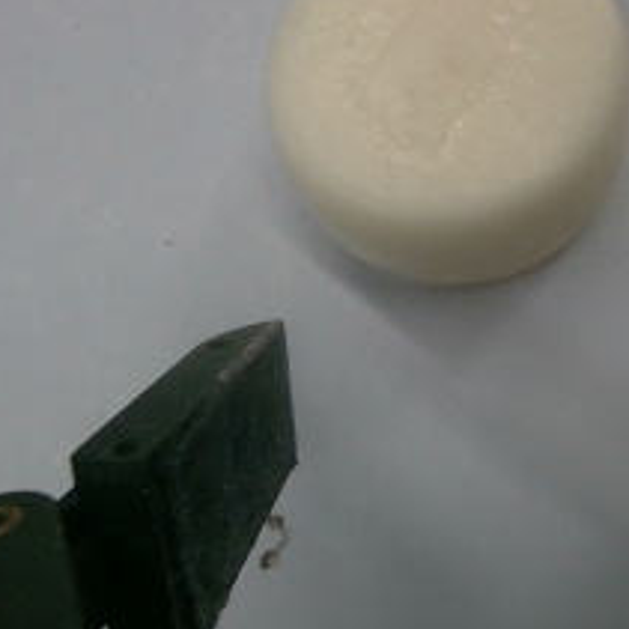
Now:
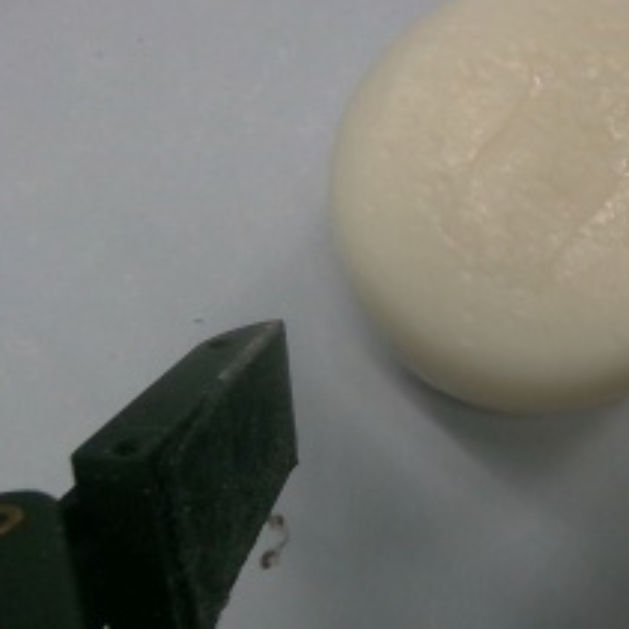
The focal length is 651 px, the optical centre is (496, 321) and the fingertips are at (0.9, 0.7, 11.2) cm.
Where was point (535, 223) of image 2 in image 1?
[432, 96]
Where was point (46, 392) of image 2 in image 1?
[37, 314]
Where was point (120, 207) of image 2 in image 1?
[98, 151]
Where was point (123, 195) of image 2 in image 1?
[100, 141]
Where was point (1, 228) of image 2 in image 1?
out of view
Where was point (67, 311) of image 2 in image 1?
[53, 244]
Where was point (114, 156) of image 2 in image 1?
[91, 109]
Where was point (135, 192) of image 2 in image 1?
[110, 137]
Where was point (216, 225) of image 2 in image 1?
[181, 160]
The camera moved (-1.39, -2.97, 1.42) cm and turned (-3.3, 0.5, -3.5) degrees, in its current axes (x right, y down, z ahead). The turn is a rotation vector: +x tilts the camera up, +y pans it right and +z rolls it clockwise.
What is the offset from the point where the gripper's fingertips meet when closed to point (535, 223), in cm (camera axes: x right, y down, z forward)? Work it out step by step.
Same point in image 1: (432, 96)
Lens distortion: small
With the camera's turn undone = (432, 96) rotated by (3.3, -0.5, 3.5) degrees = (440, 49)
Parallax in y = 49 − 223 = -174 px
Pixels from centre = 49 − 321 = -272 px
Depth = (focal length × move down − pixels from centre × move ahead) ÷ parallax = (651 × (-2.97) − (-272) × 1.42) ÷ (-174) = (-1933.47 − (-386.24)) ÷ (-174) = -1547.23 ÷ (-174) = 8.9 cm
Right of the camera = (x − centre x) × depth ÷ focal length = (535 − 496) × 8.9 ÷ 651 = 0.5 cm
Down from the camera = (y − centre y) × depth ÷ focal length = (223 − 321) × 8.9 ÷ 651 = -1.3 cm
From the fingertips = (right, down, depth) − fingertips = (0.5, -1.3, 8.9) − (0.9, 0.7, 11.2) = (-0.4, -2.0, -2.3) cm
Would closing now pinch that exact spot? no
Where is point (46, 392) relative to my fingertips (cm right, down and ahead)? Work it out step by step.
Same point in image 1: (37, 314)
Lens distortion: small
With the camera's turn undone = (37, 314) rotated by (3.3, -0.5, 3.5) degrees = (29, 248)
Parallax in y = 248 − 392 = -144 px
Pixels from centre = 248 − 321 = -73 px
Depth = (focal length × move down − pixels from centre × move ahead) ÷ parallax = (651 × (-2.97) − (-73) × 1.42) ÷ (-144) = (-1933.47 − (-103.66)) ÷ (-144) = -1829.81 ÷ (-144) = 12.7 cm
Right of the camera = (x − centre x) × depth ÷ focal length = (46 − 496) × 12.7 ÷ 651 = -8.8 cm
Down from the camera = (y − centre y) × depth ÷ focal length = (392 − 321) × 12.7 ÷ 651 = 1.4 cm
From the fingertips = (right, down, depth) − fingertips = (-8.8, 1.4, 12.7) − (0.9, 0.7, 11.2) = (-9.7, 0.7, 1.5) cm
Would closing now pinch that exact spot? no
